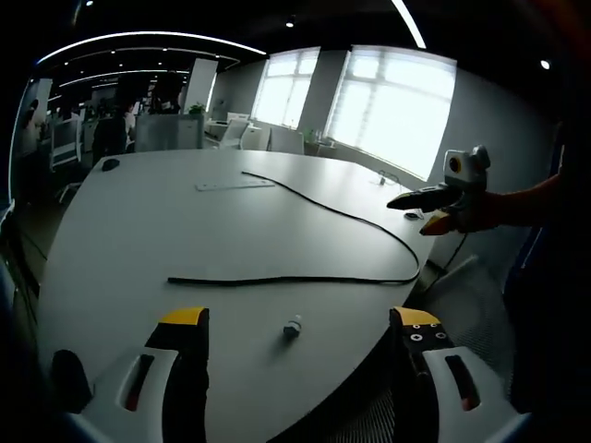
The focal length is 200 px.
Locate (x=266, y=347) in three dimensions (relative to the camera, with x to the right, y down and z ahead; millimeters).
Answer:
(-41, 156, 208)

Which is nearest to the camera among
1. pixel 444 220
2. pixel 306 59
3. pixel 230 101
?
pixel 444 220

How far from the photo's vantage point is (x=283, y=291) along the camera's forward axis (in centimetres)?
30.3

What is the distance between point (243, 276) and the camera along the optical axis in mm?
306

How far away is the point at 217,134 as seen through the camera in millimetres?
3537

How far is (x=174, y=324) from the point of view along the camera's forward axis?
74 millimetres

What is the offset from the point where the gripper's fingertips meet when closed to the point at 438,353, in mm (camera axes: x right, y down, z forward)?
(54, -4, -64)

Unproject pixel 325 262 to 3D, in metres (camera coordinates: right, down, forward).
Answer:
(0.055, 0.081, 0.398)

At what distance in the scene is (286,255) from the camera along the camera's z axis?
388mm

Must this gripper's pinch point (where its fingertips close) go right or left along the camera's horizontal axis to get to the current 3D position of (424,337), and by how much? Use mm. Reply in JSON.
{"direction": "right", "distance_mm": 55}

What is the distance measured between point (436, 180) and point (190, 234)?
8.130ft

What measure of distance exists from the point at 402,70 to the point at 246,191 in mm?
2931

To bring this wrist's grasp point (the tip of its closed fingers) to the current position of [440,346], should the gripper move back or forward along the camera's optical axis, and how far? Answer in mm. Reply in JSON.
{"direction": "back", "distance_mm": 60}

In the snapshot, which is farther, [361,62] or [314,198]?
[361,62]

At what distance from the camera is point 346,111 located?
275.5 centimetres

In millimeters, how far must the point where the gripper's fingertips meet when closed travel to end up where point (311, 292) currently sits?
210

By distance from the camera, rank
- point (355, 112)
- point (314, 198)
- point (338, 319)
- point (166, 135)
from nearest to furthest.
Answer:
point (338, 319)
point (314, 198)
point (166, 135)
point (355, 112)

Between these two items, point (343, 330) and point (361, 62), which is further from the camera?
point (361, 62)

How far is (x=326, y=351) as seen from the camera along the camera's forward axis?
22.1cm

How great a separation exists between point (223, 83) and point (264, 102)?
3.144 meters

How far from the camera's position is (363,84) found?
7.847 ft

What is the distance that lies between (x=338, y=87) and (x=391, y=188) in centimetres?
242.1

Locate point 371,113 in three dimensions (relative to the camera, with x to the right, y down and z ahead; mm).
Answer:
(1084, -1643, 2433)

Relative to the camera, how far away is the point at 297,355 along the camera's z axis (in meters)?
0.208

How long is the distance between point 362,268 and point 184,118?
117.5 cm

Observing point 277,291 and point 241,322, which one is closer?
point 241,322

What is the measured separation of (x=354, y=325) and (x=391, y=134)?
2725mm
